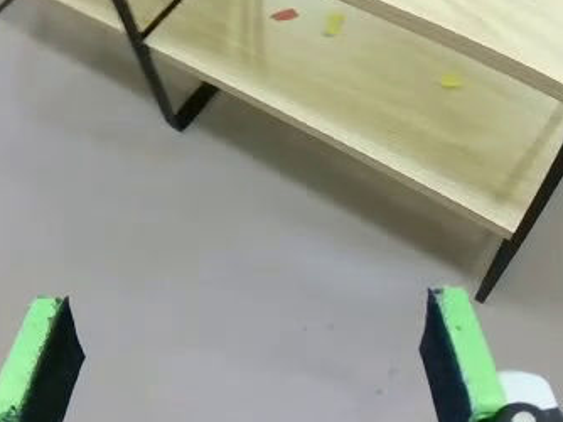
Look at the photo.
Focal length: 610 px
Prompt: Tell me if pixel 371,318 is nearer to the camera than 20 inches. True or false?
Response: False.

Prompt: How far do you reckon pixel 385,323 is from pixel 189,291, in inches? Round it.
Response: 8

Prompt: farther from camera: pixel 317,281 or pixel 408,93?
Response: pixel 317,281

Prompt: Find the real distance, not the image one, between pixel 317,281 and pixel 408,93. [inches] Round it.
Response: 9

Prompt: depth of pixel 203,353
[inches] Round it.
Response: 24

